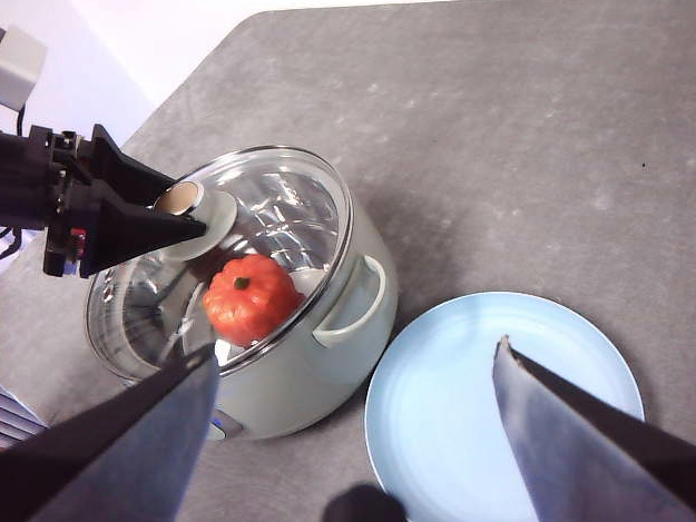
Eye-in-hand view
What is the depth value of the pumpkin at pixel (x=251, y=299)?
40.9 cm

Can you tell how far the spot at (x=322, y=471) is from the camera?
9.7 cm

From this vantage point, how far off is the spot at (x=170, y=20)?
111.4 cm

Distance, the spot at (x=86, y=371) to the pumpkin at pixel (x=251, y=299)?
30.7 cm

